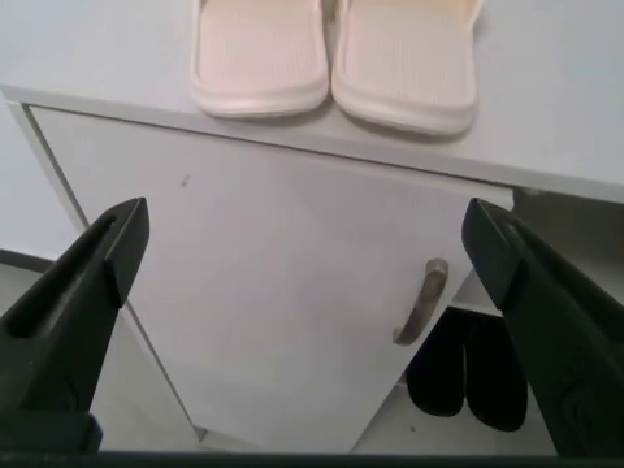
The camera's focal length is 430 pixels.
Please estimate how far the spot at pixel [87, 185] lies from the spot at pixel [596, 326]. (Unit: centimetres) 31 centimeters
Any cream slippers in view? Yes
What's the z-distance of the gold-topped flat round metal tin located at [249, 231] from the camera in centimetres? I don't see the gold-topped flat round metal tin anywhere in the frame.
